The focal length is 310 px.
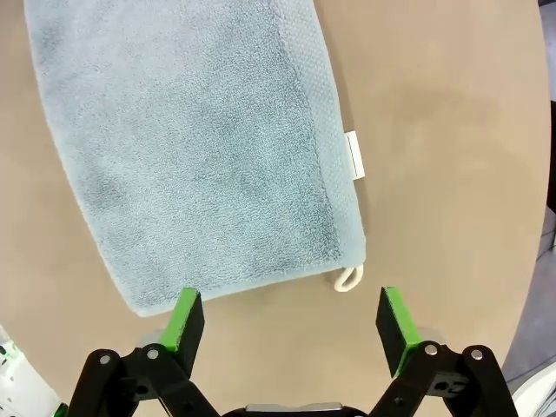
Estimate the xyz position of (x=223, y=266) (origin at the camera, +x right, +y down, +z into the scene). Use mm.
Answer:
(-40, 38, 222)

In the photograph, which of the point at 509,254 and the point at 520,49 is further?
the point at 509,254

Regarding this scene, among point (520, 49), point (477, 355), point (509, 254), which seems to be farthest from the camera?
point (509, 254)

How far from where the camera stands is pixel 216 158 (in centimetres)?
19.2

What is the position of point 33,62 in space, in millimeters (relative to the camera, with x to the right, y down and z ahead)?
(-176, -108, 158)

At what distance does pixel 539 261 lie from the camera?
1.290 m

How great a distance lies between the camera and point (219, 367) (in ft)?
0.878

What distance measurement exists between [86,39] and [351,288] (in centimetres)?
25.8

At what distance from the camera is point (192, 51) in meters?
0.165

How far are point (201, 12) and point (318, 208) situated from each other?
14.4cm

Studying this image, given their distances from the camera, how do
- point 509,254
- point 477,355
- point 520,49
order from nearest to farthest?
point 477,355 < point 520,49 < point 509,254

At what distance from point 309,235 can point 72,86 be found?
0.193 m

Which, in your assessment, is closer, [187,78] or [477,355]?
[477,355]

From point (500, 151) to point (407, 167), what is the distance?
0.268 ft

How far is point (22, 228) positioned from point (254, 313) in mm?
215

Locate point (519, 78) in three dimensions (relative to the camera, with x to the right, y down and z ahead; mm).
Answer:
(177, -100, 170)

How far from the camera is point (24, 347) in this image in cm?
26.9

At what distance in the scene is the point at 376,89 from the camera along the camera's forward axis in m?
0.177

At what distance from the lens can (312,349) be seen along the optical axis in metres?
0.260

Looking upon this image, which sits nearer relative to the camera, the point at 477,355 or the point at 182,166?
the point at 477,355

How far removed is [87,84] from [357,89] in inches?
6.82

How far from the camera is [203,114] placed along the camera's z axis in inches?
7.12

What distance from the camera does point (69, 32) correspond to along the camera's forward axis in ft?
0.500
